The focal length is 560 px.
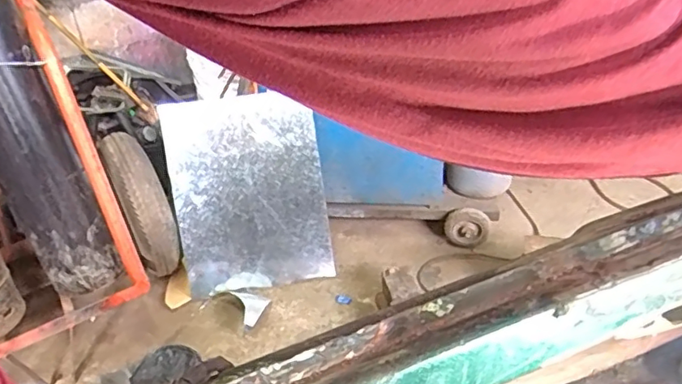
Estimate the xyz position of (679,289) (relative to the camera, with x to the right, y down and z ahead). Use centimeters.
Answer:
(15.8, 4.6, 26.7)

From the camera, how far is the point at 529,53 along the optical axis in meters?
0.218

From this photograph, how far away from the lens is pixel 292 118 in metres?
1.761

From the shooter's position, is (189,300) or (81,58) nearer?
(189,300)

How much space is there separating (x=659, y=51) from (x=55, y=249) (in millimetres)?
1626

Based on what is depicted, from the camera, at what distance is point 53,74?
1465 mm

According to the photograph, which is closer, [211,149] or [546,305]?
[546,305]

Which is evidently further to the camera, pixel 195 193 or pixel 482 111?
pixel 195 193

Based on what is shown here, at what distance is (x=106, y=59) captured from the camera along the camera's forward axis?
231.1 cm

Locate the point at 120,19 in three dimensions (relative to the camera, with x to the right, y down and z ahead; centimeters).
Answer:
(-95.2, -74.5, 239.0)

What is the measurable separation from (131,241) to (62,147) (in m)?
0.317

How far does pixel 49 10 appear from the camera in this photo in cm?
218.0

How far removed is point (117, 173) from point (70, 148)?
20.3cm

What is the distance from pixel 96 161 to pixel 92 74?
2.835 ft

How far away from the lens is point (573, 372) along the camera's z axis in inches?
18.79

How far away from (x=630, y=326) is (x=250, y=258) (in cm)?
148.1

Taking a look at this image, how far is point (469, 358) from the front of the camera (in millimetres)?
231

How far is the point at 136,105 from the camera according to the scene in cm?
219.0

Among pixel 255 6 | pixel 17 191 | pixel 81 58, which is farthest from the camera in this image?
pixel 81 58

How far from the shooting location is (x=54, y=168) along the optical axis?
148.8 cm

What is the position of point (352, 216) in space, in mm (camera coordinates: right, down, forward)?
(38, 89, 2010)

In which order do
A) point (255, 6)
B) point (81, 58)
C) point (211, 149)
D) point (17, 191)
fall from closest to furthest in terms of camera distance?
point (255, 6)
point (17, 191)
point (211, 149)
point (81, 58)

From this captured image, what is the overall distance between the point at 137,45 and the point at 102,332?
4.286 ft
